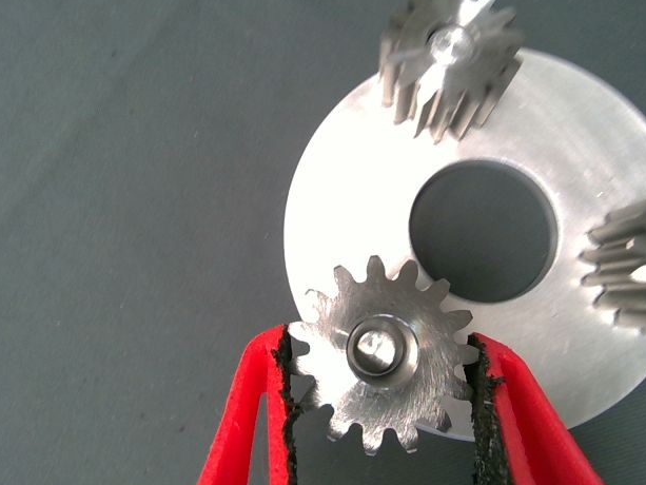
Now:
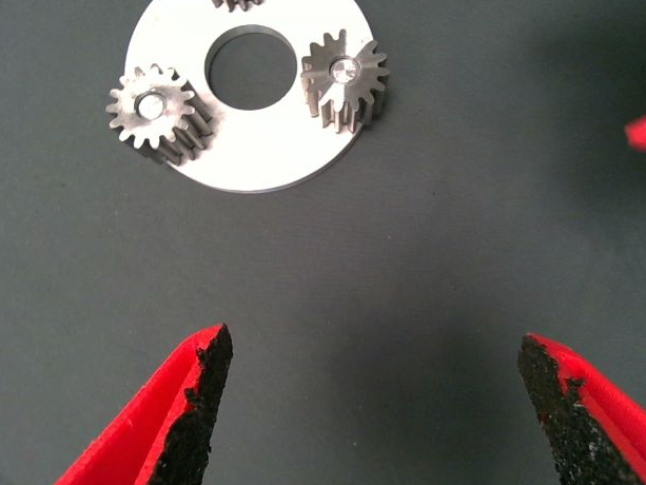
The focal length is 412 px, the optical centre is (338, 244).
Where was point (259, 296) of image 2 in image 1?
out of view
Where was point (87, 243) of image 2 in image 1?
out of view
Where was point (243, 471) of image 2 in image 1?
out of view
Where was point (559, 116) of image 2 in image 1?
out of view
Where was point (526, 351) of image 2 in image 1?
on the gripper
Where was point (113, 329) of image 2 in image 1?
out of view
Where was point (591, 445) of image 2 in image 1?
on the gripper
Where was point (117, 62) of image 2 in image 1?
[264, 218]
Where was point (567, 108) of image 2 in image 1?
out of view
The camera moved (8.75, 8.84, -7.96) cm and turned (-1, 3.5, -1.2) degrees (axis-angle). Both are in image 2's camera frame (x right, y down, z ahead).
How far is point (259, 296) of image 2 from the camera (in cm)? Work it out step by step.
In image 1: out of view, so can't triangulate
Estimated depth ~ 20.8 cm
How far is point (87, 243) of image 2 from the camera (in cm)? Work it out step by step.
In image 1: out of view, so can't triangulate
Estimated depth ~ 21.2 cm
